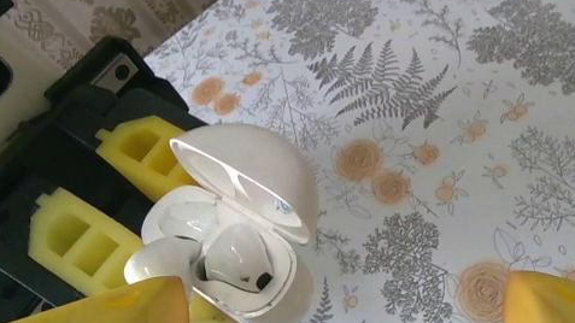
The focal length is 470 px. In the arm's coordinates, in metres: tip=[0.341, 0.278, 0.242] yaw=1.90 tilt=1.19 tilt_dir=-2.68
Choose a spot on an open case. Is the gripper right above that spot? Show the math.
Open case: pixel (265, 292)
Where the gripper would land: below the picture
Gap right in the picture ~ -0.023 m
Gap up in the picture ~ 0.008 m
Picture right, in the arm's axes = (cos(yaw), sin(yaw)) = (cos(1.90), sin(1.90)) = (-0.323, 0.946)
Picture up, in the arm's axes = (-sin(yaw), cos(yaw)) = (-0.946, -0.323)
Move = gap right * picture right + gap up * picture up = -0.023 * (-0.323, 0.946) + 0.008 * (-0.946, -0.323) = (0.000, -0.024) m
New position = tip + move = (0.341, 0.278) + (0.000, -0.024) = (0.341, 0.254) m
Length of the move = sqrt(0.000**2 + (-0.024)**2) = 0.024 m
Lined up (within 0.02 m)? 0.024 >= 0.02, so no
